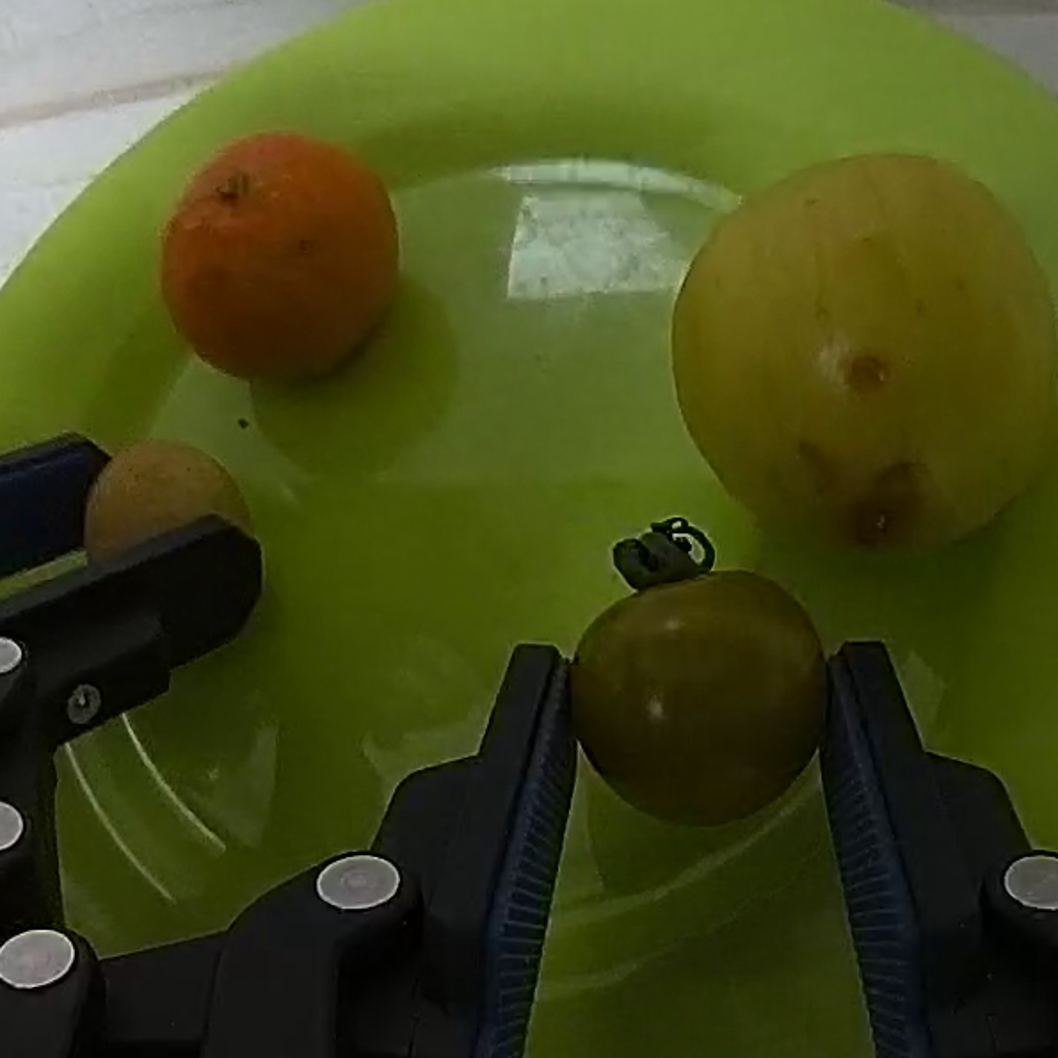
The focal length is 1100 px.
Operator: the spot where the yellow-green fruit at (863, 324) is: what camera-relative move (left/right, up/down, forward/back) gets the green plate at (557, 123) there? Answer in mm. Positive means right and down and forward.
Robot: 44, 42, -84
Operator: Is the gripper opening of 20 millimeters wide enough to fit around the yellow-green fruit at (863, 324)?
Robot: no
